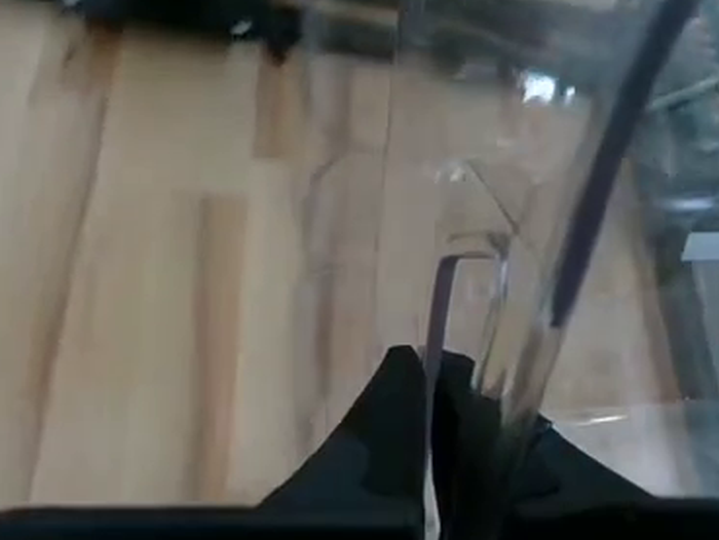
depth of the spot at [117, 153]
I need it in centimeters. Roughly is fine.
39 cm

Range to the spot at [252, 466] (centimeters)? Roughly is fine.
33 cm

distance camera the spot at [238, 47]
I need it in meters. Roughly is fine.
0.45 m

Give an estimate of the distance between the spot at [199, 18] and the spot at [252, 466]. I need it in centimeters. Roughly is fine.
29 cm

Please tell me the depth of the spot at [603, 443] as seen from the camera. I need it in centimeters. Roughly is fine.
39 cm

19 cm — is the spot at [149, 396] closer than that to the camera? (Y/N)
N

